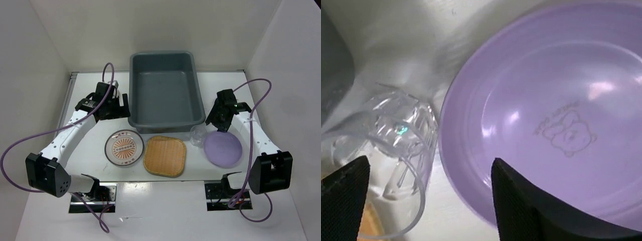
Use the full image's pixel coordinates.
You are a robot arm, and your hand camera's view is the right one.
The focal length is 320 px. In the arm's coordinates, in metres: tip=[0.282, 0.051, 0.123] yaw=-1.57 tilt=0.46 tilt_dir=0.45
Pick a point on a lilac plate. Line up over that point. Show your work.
Lilac plate: pixel (573, 117)
Going straight down, the gripper lands at: (463, 89)
Gap right in the picture ≈ 0.082 m
Gap up in the picture ≈ -0.019 m
Picture right, in the arm's axes = (cos(yaw), sin(yaw)) = (cos(-1.57), sin(-1.57)) = (0.001, -1.000)
Picture up, in the arm's axes = (-sin(yaw), cos(yaw)) = (1.000, 0.001)
Move = gap right · picture right + gap up · picture up = 0.082 · (0.001, -1.000) + (-0.019) · (1.000, 0.001) = (-0.019, -0.082) m
New position = tip + move = (0.282, 0.051) + (-0.019, -0.082) = (0.263, -0.031) m
Length of the move = √((-0.019)² + (-0.082)²) = 0.084 m
Lined up to begin with (within 0.02 m)? 0.084 ≥ 0.02, so no
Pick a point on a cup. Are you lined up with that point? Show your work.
Cup: pixel (389, 150)
Going straight down, the gripper lands at: (463, 89)
Gap right in the picture ≈ -0.067 m
Gap up in the picture ≈ -0.067 m
Picture right, in the arm's axes = (cos(yaw), sin(yaw)) = (cos(-1.57), sin(-1.57)) = (0.001, -1.000)
Picture up, in the arm's axes = (-sin(yaw), cos(yaw)) = (1.000, 0.001)
Move = gap right · picture right + gap up · picture up = -0.067 · (0.001, -1.000) + (-0.067) · (1.000, 0.001) = (-0.067, 0.067) m
New position = tip + move = (0.282, 0.051) + (-0.067, 0.067) = (0.215, 0.118) m
Length of the move = √((-0.067)² + 0.067²) = 0.095 m
Lined up (within 0.02 m)? 0.095 ≥ 0.02, so no
